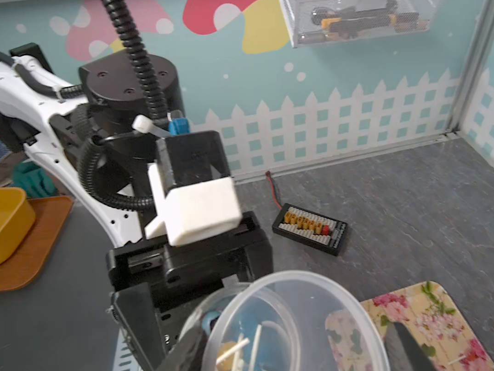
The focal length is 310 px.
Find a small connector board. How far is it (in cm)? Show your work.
Position in the image: (302, 225)
Endpoints: (277, 216), (343, 240)
Apparent size = √((343 − 277)² + (240 − 216)²) = 70 px
True size ≈ 14.4 cm
Depth = focal length × true size ÷ apparent size = 310 × 14.4 ÷ 70 = 63.8 cm
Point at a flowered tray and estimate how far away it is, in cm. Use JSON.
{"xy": [422, 306], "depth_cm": 51.8}
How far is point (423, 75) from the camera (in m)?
0.79
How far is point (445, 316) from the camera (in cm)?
50.6
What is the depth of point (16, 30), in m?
0.54
